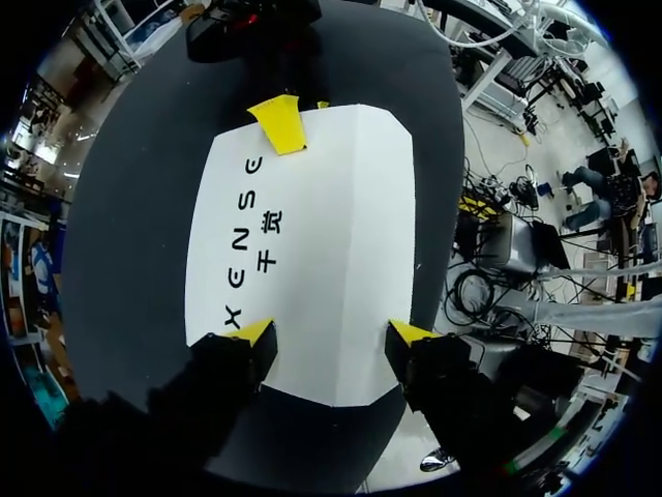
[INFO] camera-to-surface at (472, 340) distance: 72.4 cm.
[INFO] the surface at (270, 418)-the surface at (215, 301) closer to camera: The surface at (215, 301).
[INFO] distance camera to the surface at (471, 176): 104.1 cm.
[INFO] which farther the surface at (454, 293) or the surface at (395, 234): The surface at (454, 293).
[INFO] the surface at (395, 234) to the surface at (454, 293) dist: 90.7 cm.
